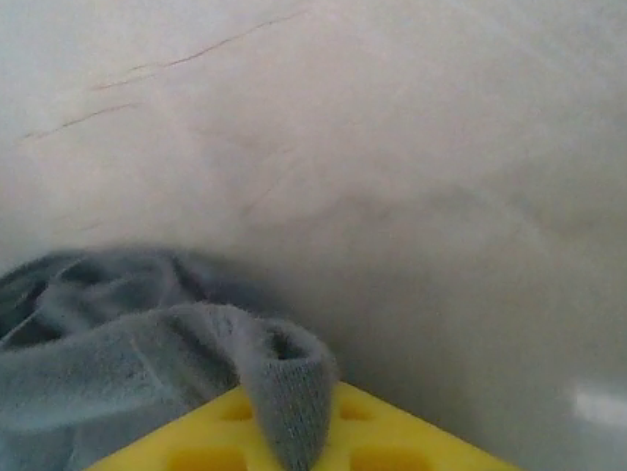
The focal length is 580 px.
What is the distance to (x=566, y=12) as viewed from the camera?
0.080 m

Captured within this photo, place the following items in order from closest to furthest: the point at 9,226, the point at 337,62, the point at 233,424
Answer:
the point at 233,424 → the point at 337,62 → the point at 9,226

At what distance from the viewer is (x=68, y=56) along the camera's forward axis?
0.151m

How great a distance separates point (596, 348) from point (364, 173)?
0.159 ft

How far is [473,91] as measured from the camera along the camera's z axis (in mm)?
91

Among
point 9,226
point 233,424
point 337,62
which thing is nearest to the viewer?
point 233,424

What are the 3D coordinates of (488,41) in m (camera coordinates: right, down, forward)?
(0.027, -0.030, 0.088)

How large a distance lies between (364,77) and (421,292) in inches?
1.63

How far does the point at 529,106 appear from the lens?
0.088m

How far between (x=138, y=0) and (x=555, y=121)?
3.75 inches

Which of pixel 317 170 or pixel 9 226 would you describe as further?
pixel 9 226

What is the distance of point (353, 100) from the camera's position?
4.13 inches

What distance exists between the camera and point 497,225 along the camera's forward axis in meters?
0.097

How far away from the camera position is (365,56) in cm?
10.0

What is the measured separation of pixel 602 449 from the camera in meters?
0.100

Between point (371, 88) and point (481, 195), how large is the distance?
0.027 meters

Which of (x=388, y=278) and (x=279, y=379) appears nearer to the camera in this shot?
(x=279, y=379)

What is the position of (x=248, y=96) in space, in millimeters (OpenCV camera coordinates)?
(-14, -29, 119)

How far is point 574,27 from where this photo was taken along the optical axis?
80mm

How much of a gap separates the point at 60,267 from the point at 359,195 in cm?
11.9

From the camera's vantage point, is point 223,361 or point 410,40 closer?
point 410,40

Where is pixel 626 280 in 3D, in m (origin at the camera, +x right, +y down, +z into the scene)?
(0.047, 0.007, 0.088)
